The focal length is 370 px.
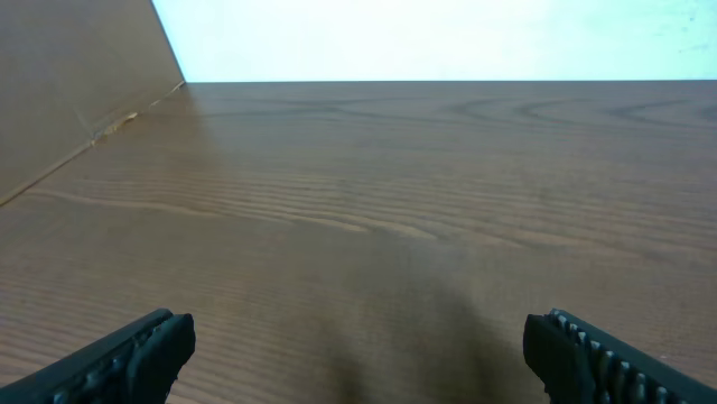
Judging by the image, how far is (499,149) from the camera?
42.1 cm

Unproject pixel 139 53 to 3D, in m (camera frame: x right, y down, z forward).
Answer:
(-0.375, -0.252, 0.610)

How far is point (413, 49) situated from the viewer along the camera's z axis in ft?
1.868

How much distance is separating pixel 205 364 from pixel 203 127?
15.45 inches

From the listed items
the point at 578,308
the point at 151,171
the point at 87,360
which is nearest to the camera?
the point at 87,360

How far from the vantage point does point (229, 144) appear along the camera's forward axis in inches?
19.72

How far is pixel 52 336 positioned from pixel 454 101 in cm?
51.6

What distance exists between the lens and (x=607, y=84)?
516 mm

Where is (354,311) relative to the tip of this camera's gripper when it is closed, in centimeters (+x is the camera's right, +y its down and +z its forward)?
(-0.4, 4.9, 18.3)

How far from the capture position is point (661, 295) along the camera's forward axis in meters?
0.260

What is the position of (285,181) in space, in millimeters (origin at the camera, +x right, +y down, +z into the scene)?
(-88, -24, 420)

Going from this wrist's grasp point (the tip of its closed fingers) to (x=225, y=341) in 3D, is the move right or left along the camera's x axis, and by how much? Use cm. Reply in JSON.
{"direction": "left", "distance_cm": 10.0}

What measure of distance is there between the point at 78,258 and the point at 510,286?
1.319ft

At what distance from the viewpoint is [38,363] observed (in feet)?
0.896

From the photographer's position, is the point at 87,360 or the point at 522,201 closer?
the point at 87,360

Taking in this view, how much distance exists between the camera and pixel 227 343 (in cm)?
26.8

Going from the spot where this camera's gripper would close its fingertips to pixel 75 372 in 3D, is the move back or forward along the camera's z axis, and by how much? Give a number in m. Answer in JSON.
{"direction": "back", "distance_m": 0.034}

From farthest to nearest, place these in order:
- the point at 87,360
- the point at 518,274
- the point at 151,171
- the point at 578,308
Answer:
1. the point at 151,171
2. the point at 518,274
3. the point at 578,308
4. the point at 87,360

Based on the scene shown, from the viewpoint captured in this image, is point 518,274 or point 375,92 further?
point 375,92

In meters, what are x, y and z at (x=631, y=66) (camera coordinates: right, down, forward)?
(0.382, -0.192, 0.510)

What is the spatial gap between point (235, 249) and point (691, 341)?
0.352m

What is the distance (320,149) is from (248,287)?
0.214 metres

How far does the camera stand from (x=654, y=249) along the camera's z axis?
0.291 meters

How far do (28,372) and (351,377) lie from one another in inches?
9.55

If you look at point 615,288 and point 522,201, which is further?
point 522,201

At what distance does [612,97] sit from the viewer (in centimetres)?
48.6

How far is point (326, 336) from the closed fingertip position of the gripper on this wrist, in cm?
18.3
